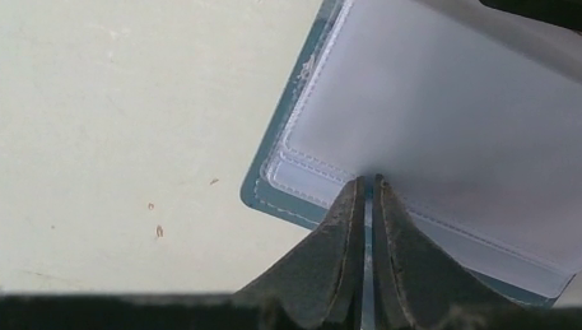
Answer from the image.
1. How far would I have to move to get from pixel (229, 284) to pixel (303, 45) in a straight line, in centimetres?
approx 8.2 cm
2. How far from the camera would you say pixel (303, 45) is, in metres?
Roughly 0.140 m from the viewpoint.
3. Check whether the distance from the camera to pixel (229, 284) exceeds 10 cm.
Yes.
